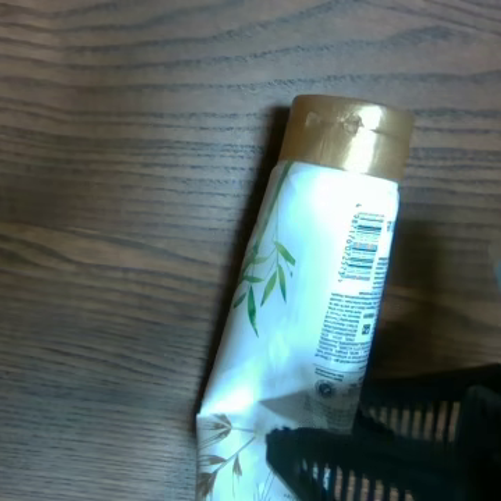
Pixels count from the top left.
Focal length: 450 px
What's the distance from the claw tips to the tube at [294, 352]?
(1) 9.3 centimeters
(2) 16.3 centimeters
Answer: 1
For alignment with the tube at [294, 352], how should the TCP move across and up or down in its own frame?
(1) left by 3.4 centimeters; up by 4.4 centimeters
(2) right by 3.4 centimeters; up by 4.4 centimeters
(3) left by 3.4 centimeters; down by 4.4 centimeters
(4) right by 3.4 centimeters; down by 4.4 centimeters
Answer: 4
